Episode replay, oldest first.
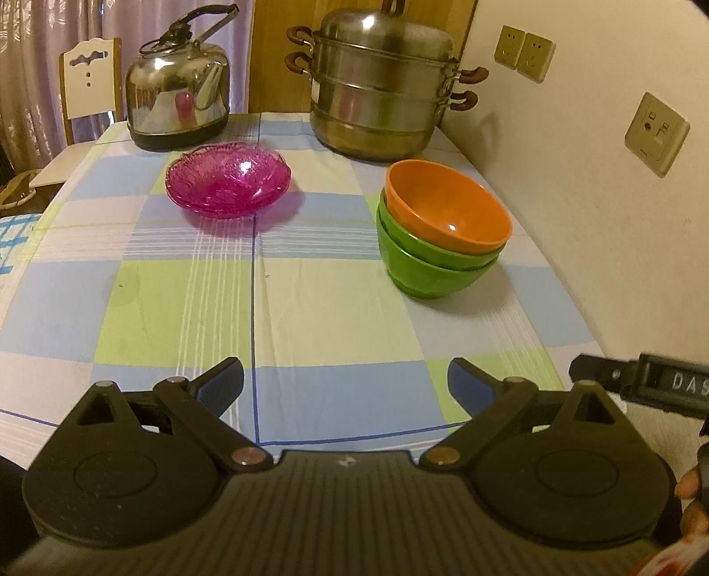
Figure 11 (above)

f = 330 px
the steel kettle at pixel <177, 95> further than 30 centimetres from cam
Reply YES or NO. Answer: YES
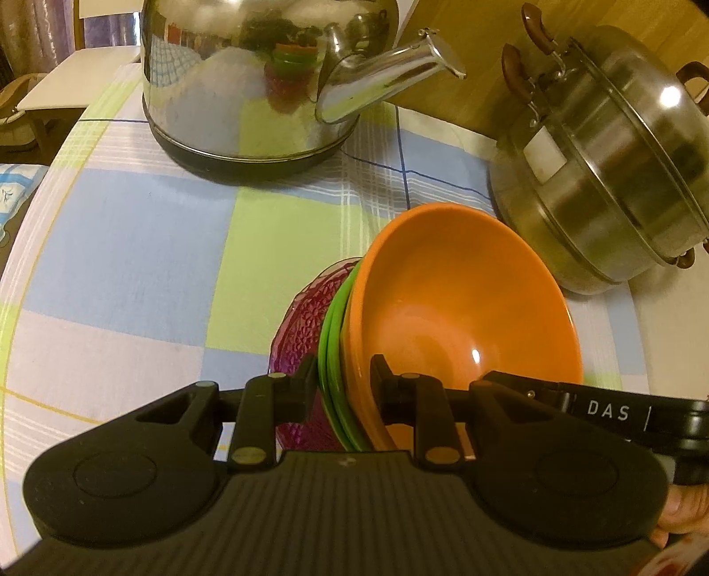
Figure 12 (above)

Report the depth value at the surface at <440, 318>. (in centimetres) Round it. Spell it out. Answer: twenty-one centimetres
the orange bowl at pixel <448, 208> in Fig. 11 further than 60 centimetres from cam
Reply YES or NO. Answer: NO
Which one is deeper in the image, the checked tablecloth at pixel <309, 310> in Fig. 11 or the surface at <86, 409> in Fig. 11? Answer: the checked tablecloth at pixel <309, 310> in Fig. 11
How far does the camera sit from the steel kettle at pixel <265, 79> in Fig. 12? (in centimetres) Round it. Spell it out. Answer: nineteen centimetres
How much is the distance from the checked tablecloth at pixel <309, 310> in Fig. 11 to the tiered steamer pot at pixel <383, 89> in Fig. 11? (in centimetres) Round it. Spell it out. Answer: thirty-eight centimetres
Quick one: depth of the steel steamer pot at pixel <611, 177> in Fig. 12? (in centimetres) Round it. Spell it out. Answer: twenty-one centimetres
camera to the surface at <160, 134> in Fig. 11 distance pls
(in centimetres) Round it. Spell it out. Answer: fifty-one centimetres
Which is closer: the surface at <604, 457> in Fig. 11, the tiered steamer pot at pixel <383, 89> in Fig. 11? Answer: the surface at <604, 457> in Fig. 11
